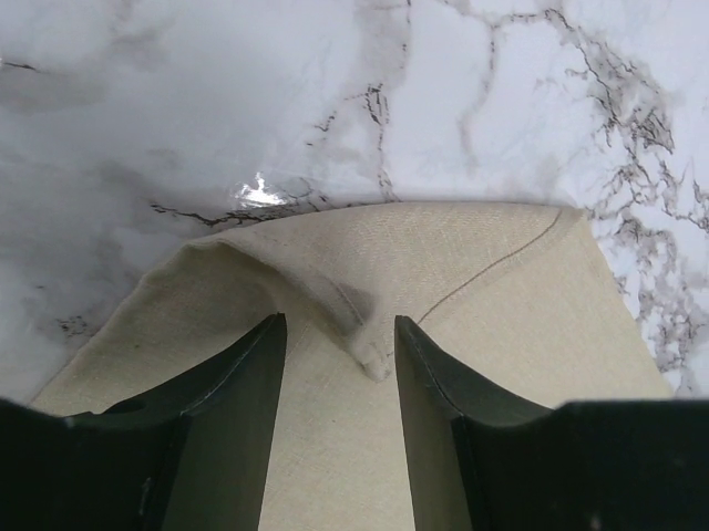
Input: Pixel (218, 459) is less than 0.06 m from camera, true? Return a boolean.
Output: false
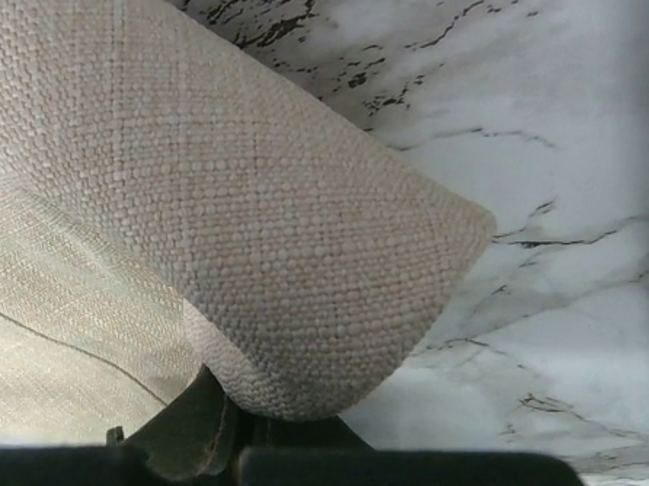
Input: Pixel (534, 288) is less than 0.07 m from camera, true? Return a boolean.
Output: false
